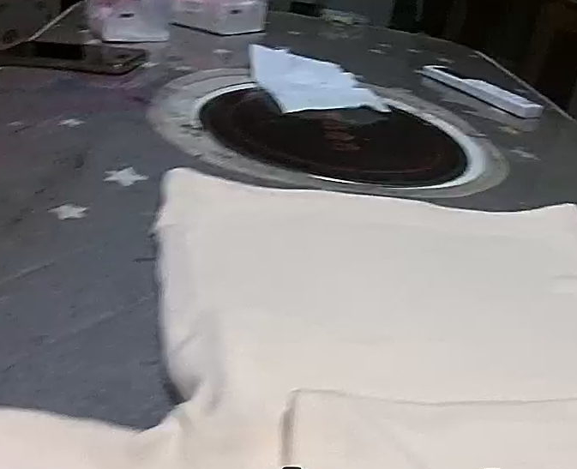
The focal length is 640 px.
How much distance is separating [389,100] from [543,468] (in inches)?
20.25

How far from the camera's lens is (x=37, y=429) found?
20.3cm

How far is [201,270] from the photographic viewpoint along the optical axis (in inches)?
11.77

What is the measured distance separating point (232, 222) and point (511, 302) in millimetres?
155

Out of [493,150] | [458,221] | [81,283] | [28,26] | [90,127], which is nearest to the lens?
[81,283]

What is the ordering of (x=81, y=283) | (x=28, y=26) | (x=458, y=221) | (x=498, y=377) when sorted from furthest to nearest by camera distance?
(x=28, y=26)
(x=458, y=221)
(x=81, y=283)
(x=498, y=377)

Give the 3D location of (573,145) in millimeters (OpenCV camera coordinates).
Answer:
(312, -107, 656)

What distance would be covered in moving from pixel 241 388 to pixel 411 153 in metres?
0.344

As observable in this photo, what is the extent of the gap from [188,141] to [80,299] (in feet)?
0.700

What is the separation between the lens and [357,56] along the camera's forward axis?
0.842 metres

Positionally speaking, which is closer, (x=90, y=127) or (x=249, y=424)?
(x=249, y=424)

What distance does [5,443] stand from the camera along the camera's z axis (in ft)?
0.642

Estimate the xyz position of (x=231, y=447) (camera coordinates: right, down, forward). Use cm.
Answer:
(-2.0, 6.9, 20.0)

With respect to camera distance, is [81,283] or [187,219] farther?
[187,219]

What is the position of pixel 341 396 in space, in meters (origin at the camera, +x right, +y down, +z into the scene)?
(0.019, 0.058, 0.223)

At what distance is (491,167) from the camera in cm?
52.7

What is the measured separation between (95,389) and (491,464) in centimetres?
15.1

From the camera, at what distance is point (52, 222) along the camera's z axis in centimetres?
34.1

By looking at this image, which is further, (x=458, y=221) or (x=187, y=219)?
(x=458, y=221)

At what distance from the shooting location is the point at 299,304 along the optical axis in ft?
0.946

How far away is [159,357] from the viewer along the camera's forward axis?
255mm

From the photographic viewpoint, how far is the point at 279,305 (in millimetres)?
286

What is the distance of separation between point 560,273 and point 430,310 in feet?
0.360
